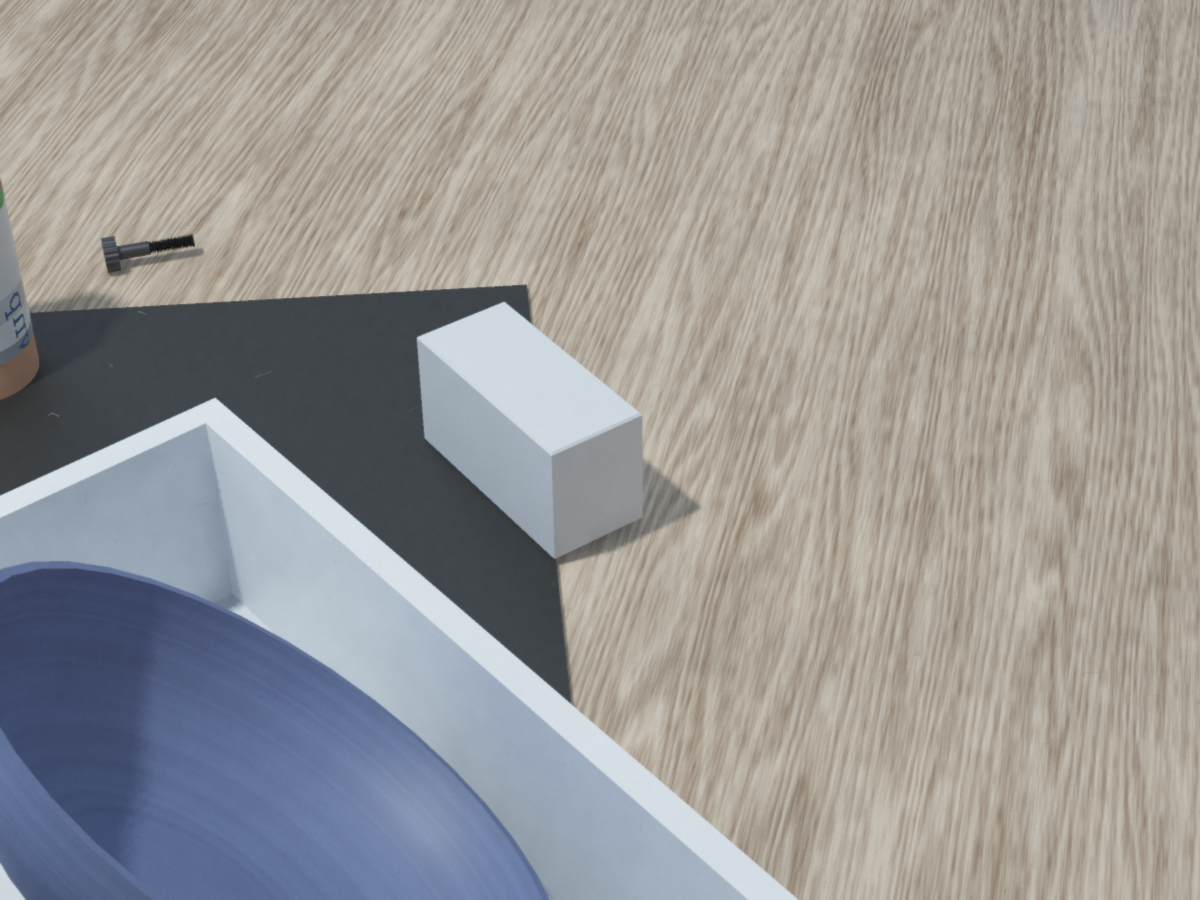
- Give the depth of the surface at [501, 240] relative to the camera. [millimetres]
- approximately 901 mm
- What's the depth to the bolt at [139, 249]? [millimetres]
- approximately 882 mm
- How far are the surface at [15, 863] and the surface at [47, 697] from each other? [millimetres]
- approximately 98 mm
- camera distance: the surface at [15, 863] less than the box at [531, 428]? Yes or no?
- yes
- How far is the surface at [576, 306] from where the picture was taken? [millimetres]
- approximately 862 mm
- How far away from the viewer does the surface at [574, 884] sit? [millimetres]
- approximately 602 mm
